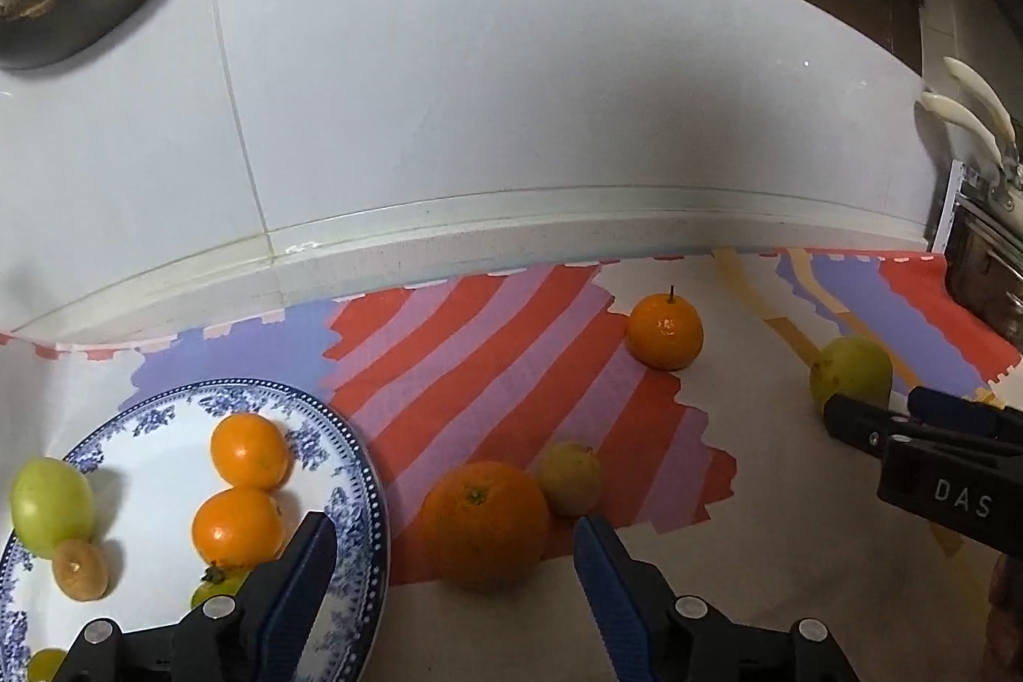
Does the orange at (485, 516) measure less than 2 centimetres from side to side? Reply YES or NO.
NO
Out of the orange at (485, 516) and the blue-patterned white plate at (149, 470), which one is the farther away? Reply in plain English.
Out of the orange at (485, 516) and the blue-patterned white plate at (149, 470), the one further from the camera is the blue-patterned white plate.
